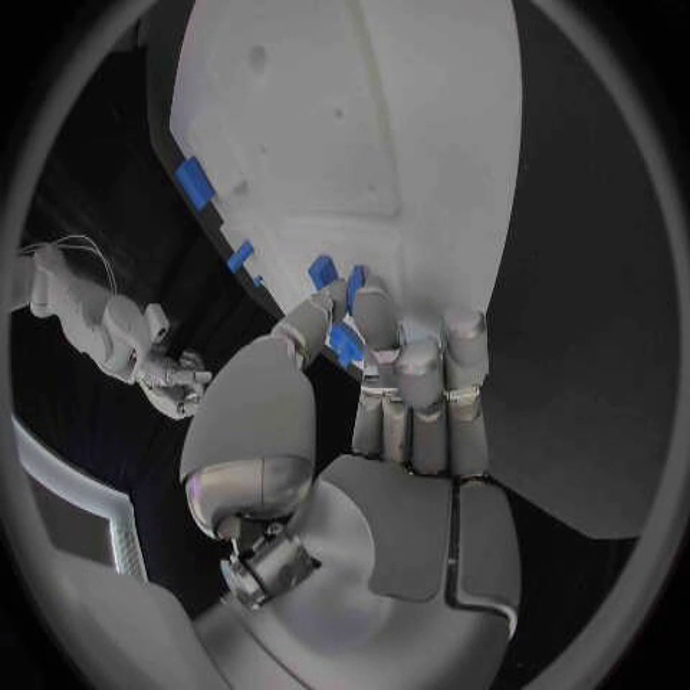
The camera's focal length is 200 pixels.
(1) How distant is the surface at 398,216 from the surface at 446,278? I need it in inches. Tell me briefly.
Solution: Estimated: 1.4 inches.
(2) Next: the surface at 446,278 or the surface at 199,269, which is closer to the camera? Tell me briefly.
Solution: The surface at 446,278 is nearer.
(3) Distance of the surface at 338,163 from the lens? I need it in inches. Tell me briefly.
Solution: Depth: 3.1 inches.
(4) For this image, determine the depth of the surface at 456,296. I need it in inches. Tell me briefly.
Solution: It's 3.9 inches away.
